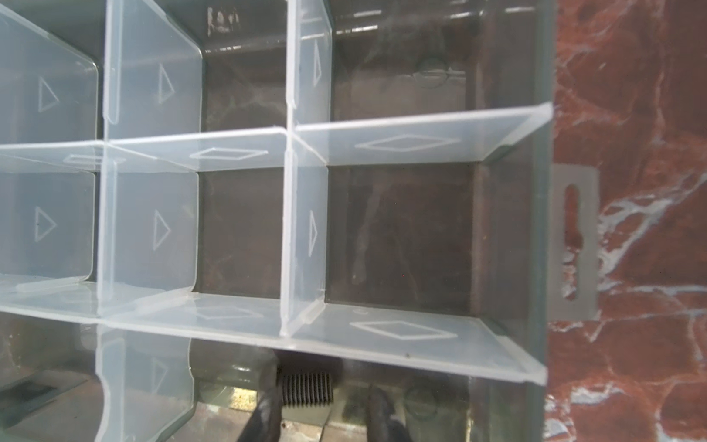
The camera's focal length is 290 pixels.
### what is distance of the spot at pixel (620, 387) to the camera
0.130 metres.

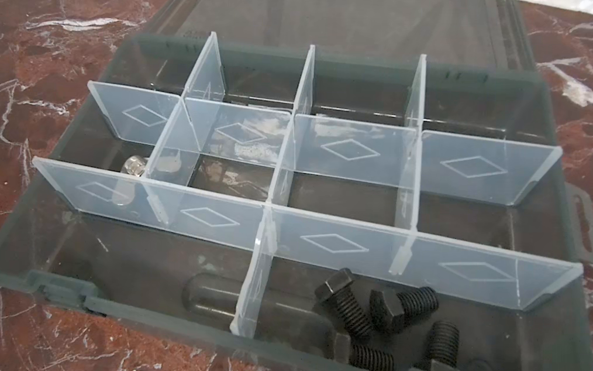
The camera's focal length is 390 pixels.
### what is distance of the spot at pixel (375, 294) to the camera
0.221 metres.

